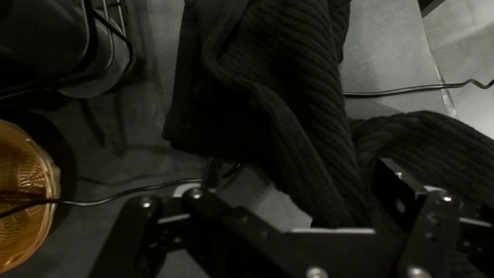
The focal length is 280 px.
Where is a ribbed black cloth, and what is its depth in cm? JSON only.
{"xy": [285, 58], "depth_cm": 19.4}
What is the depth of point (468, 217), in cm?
11.1
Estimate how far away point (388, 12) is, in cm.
28.2
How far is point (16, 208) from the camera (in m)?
0.31
